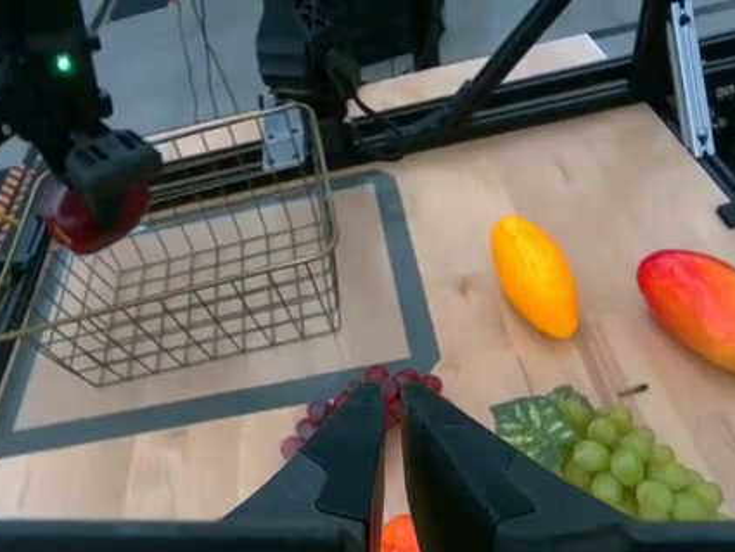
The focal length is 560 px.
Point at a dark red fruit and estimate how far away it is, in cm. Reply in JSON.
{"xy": [75, 225], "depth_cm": 42.5}
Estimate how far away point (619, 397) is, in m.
0.411
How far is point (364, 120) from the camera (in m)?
0.677
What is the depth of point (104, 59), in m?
3.240
